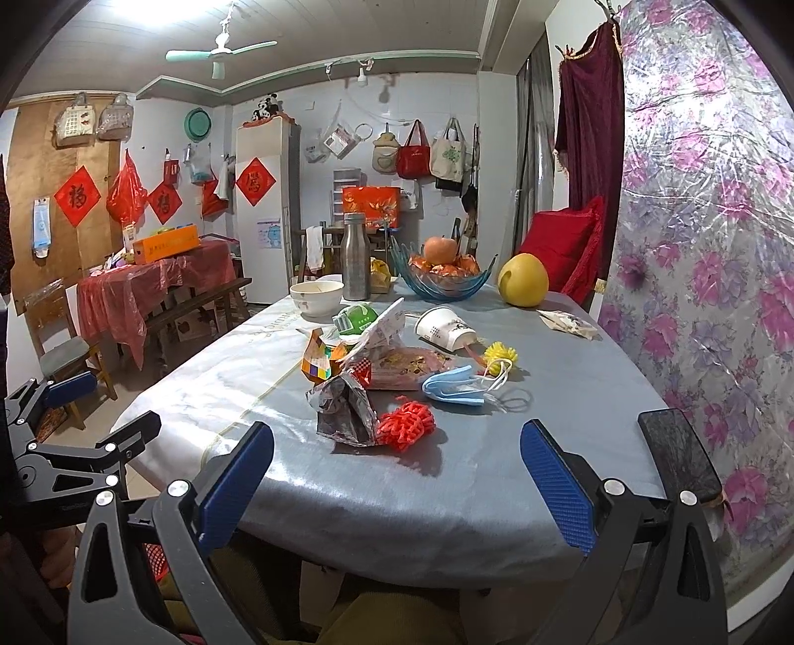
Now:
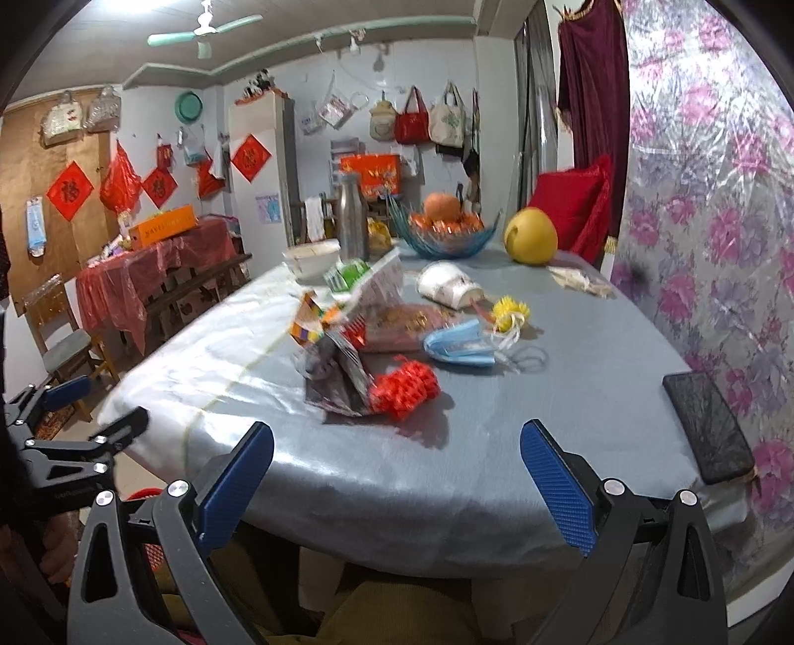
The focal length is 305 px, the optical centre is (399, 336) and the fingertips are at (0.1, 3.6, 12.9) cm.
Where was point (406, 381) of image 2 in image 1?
[407, 419]
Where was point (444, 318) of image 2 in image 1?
[440, 362]
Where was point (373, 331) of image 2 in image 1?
[377, 371]
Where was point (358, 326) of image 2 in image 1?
[364, 367]
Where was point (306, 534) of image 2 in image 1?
[312, 548]
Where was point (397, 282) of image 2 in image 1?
[399, 327]
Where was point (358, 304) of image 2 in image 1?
[364, 347]
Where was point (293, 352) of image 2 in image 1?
[306, 388]
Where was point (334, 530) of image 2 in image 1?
[339, 545]
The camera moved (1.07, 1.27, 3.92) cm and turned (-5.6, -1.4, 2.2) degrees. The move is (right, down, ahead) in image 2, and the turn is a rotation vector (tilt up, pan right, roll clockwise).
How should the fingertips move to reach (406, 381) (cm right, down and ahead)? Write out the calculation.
Same point in image 1: (407, 419)
Lens distortion: small
With the camera's turn undone = (407, 419) rotated by (5.6, 1.4, -2.2) degrees = (417, 387)
Shift in x = 417 - 406 = 11 px
Pixels from centre = 417 - 399 = 18 px
Depth = (focal length * move right - pixels from centre * move ahead) / shift = (305 * 1.07 - 18 * 3.92) / 11 = (326.35 - 70.56) / 11 = 255.79 / 11 = 23.3 cm
Right of the camera = (x - centre x) * depth / focal length = (406 - 399) * 23.3 / 305 = 0.5 cm
Down from the camera = (y - centre y) * depth / focal length = (381 - 336) * 23.3 / 305 = 3.4 cm
From the fingertips = (right, down, depth) - fingertips = (0.5, 3.4, 23.3) - (0.1, 3.6, 12.9) = (0.4, -0.2, 10.4) cm
Between the fingers? no
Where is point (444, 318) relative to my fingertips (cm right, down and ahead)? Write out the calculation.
Same point in image 1: (440, 362)
Lens distortion: small
With the camera's turn undone = (440, 362) rotated by (5.6, 1.4, -2.2) degrees = (448, 330)
Shift in y = 330 - 318 = 12 px
Pixels from centre = 330 - 336 = -6 px
Depth = (focal length * move down - pixels from centre * move ahead) / shift = (305 * 1.27 - (-6) * 3.92) / 12 = (387.35 - (-23.52)) / 12 = 410.87 / 12 = 34.2 cm
Right of the camera = (x - centre x) * depth / focal length = (444 - 399) * 34.2 / 305 = 5.0 cm
Down from the camera = (y - centre y) * depth / focal length = (318 - 336) * 34.2 / 305 = -2.0 cm
From the fingertips = (right, down, depth) - fingertips = (5.0, -2.0, 34.2) - (0.1, 3.6, 12.9) = (4.9, -5.6, 21.3) cm
Between the fingers? no
